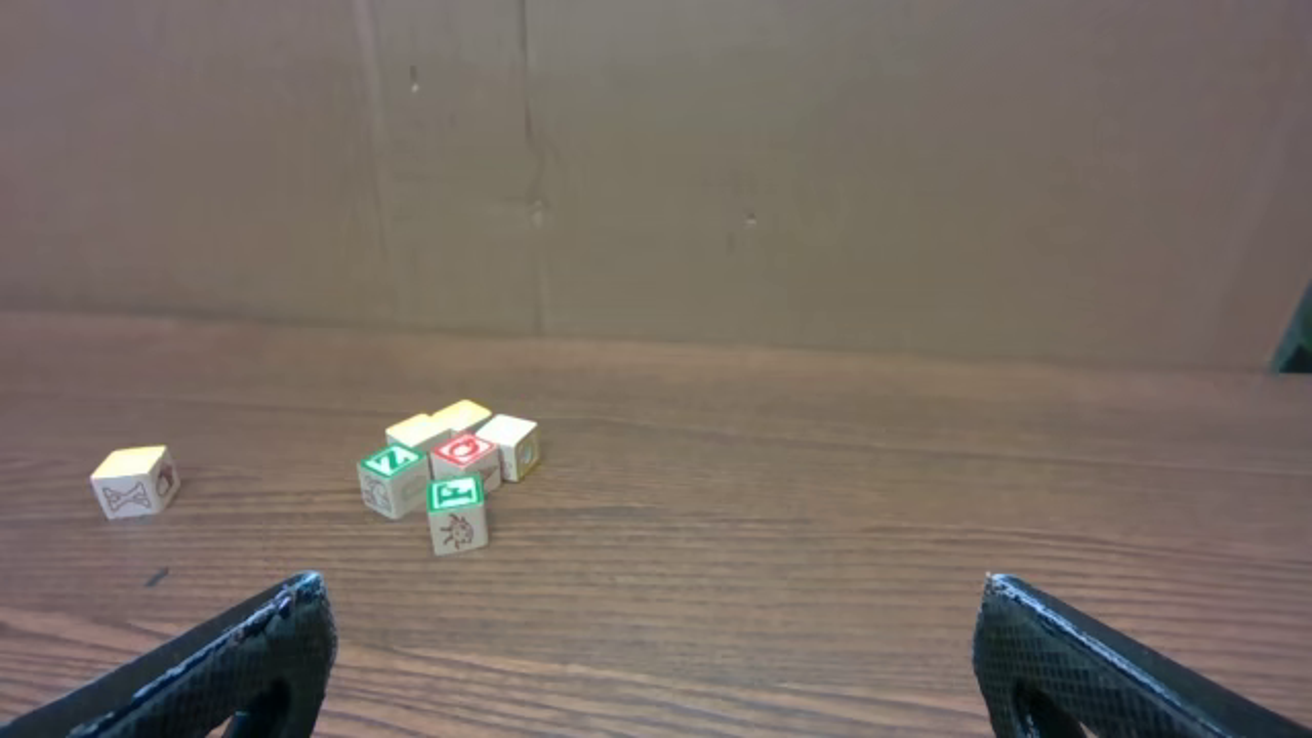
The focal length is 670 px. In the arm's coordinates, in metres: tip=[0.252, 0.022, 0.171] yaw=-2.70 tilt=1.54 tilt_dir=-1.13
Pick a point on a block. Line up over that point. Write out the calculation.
Block: pixel (134, 478)
Going straight down, the gripper lands: below the image
Gap right in the image ~ -0.305 m
Gap up in the image ~ 0.246 m
Image right, in the arm's axes = (cos(yaw), sin(yaw)) = (cos(-2.70), sin(-2.70)) = (-0.904, -0.427)
Image up, in the arm's axes = (-sin(yaw), cos(yaw)) = (0.427, -0.904)
Move = gap right * image right + gap up * image up = -0.305 * (-0.904, -0.427) + 0.246 * (0.427, -0.904) = (0.381, -0.092) m
Target = tip + move = (0.252, 0.022) + (0.381, -0.092) = (0.633, -0.070) m
Distance to move = sqrt(0.381**2 + (-0.092)**2) = 0.392 m
Lined up before moving (within 0.02 m)? 0.392 >= 0.02, so no
